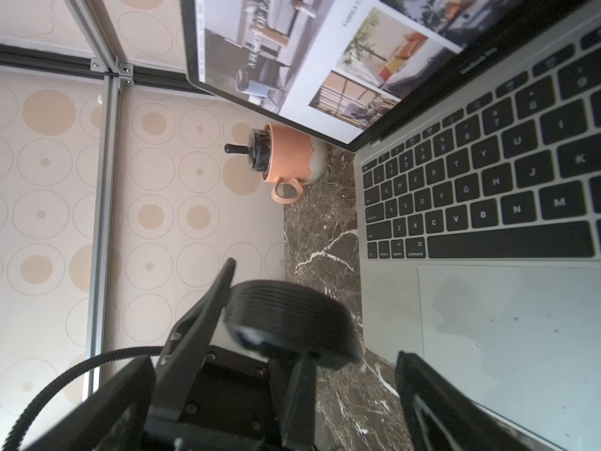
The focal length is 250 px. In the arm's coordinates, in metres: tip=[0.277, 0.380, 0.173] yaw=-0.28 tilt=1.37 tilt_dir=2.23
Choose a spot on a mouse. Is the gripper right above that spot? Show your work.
Mouse: pixel (291, 324)
Going straight down, the gripper lands at: (556, 343)
Offset right in the picture ≈ 0.006 m (as if seen from straight overhead; perspective puts the point's pixel left of the landing spot)
Offset up in the picture ≈ 0.016 m
Picture right, in the arm's axes = (cos(yaw), sin(yaw)) = (cos(-0.28), sin(-0.28)) = (0.961, -0.276)
Picture up, in the arm's axes = (-sin(yaw), cos(yaw)) = (0.276, 0.961)
Move = offset right · picture right + offset up · picture up = 0.006 · (0.961, -0.276) + 0.016 · (0.276, 0.961) = (0.010, 0.014) m
Target = tip + move = (0.277, 0.380) + (0.010, 0.014) = (0.287, 0.394) m
Length of the move = √(0.010² + 0.014²) = 0.017 m
Lined up (within 0.02 m)? 0.017 < 0.02, so yes
